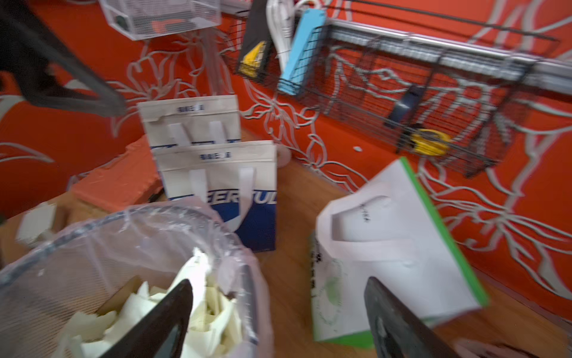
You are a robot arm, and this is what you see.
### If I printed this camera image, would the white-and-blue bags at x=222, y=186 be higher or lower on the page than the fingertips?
Higher

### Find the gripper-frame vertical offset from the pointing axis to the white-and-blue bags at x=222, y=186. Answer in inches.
Down by 4 inches

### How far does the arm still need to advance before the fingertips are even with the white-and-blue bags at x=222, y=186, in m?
0.26 metres

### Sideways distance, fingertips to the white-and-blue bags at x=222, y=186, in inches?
Left by 4 inches

